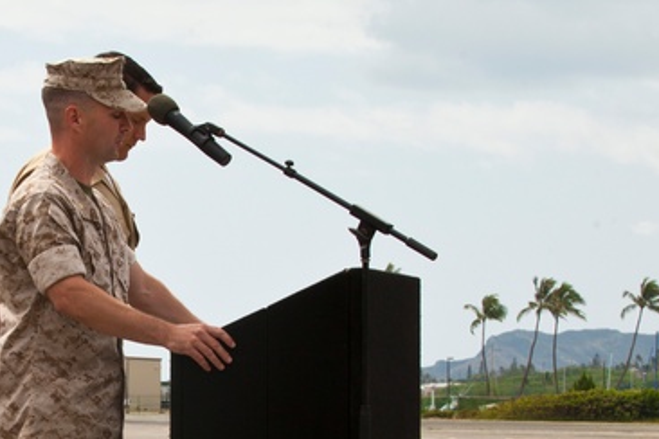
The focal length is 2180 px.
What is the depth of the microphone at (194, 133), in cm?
597.3
